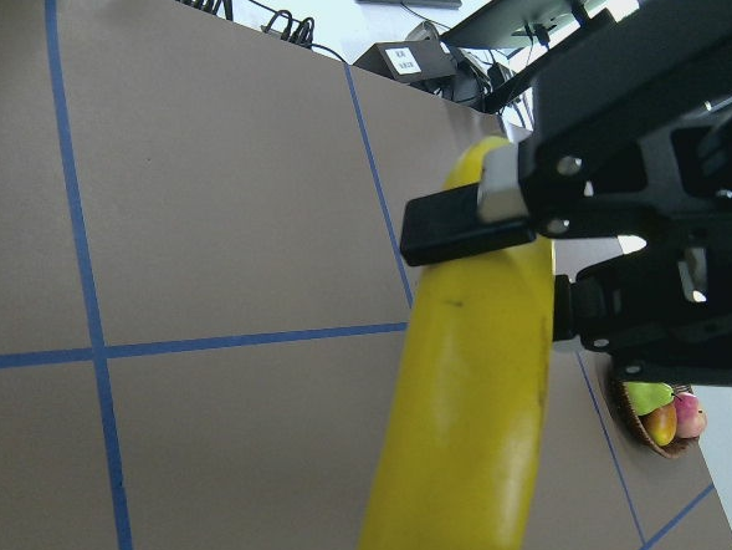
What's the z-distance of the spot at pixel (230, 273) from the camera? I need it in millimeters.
572mm or so.

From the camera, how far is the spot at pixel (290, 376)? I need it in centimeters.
I'd estimate 57.5cm.

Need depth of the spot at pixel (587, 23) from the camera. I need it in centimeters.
It's 111.2cm away.

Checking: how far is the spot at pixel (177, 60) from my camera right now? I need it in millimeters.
It's roughly 628mm from the lens.

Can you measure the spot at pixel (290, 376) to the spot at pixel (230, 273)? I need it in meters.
About 0.118m.

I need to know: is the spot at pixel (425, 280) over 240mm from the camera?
no

